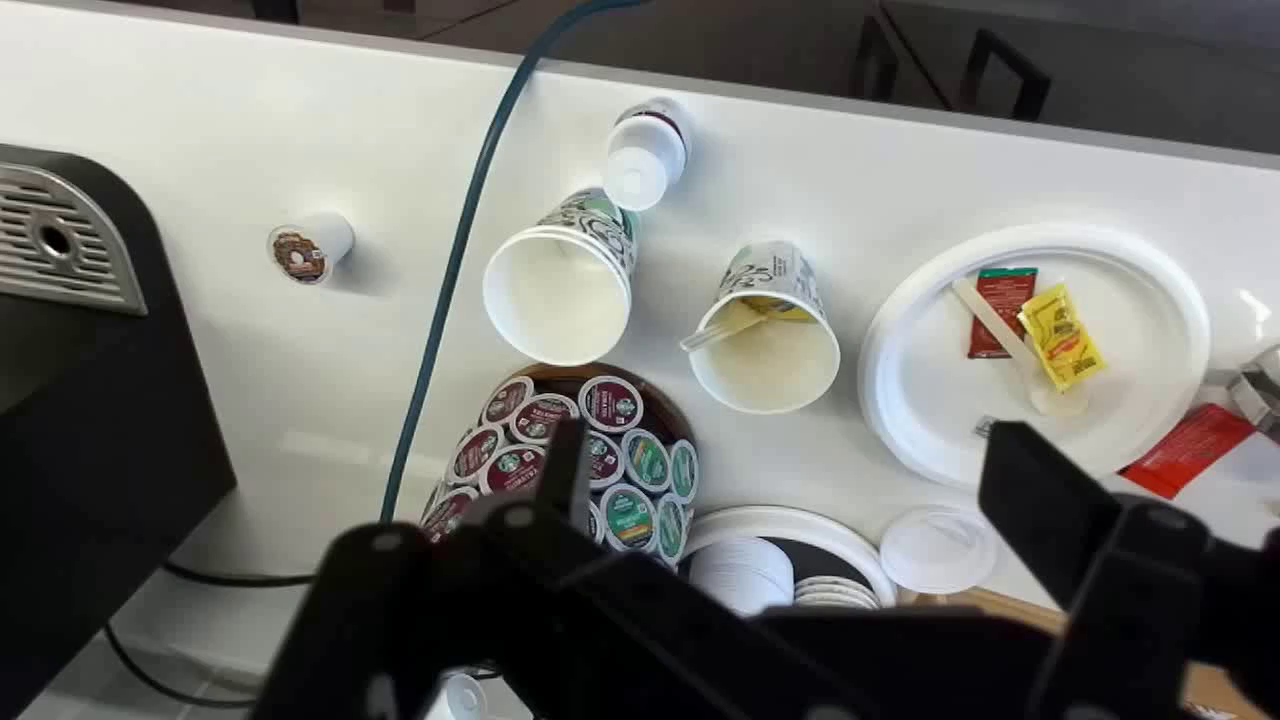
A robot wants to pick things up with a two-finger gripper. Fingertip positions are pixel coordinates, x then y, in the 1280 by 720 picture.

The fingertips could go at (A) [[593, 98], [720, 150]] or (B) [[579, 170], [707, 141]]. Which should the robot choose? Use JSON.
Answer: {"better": "B", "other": "slips"}

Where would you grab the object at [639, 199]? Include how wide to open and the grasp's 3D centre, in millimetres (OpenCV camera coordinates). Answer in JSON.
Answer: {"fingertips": [[595, 127], [689, 182]], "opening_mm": 63, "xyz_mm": [-1, -122, 430]}

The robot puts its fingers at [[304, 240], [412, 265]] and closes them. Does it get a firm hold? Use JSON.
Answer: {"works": false, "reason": "finger_hits_object"}

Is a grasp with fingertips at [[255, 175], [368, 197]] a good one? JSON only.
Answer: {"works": false, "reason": "misses"}

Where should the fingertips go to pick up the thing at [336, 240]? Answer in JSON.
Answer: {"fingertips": [[285, 202], [351, 276]]}

